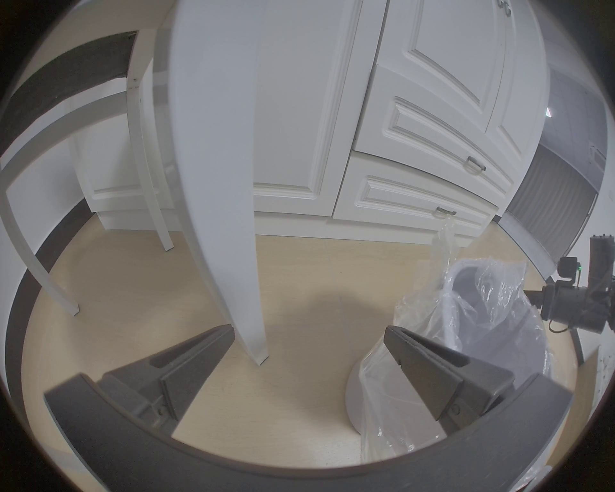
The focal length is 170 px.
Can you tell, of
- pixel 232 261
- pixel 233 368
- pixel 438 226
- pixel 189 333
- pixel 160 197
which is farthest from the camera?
pixel 438 226

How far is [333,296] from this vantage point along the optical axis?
36.3 centimetres

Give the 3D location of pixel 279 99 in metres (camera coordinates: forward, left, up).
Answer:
(0.238, 0.051, 0.266)

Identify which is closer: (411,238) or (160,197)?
(160,197)

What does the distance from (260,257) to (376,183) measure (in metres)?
0.344

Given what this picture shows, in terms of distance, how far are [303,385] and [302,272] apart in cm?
24.3

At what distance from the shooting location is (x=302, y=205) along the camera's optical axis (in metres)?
0.404

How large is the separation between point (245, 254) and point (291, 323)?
0.272 m

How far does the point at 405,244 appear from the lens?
1.815 ft

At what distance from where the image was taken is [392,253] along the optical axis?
507 millimetres

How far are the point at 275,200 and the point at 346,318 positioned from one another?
0.311 metres

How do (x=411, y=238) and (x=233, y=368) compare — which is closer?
(x=233, y=368)

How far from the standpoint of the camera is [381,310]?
1.154 ft

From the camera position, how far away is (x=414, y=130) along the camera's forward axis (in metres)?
0.277

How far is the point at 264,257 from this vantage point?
1.355 feet

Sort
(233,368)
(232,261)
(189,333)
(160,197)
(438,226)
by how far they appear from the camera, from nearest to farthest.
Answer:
(232,261) < (233,368) < (189,333) < (160,197) < (438,226)

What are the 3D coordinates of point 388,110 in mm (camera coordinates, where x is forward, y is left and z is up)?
(251, -161, 271)

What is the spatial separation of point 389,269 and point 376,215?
16.0cm

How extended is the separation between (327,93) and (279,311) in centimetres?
42.9

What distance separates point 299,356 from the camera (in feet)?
0.848

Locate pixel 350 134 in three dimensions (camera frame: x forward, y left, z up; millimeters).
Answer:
(292, -87, 228)

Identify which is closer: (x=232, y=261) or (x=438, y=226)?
(x=232, y=261)

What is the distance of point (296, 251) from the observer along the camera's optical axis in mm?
448
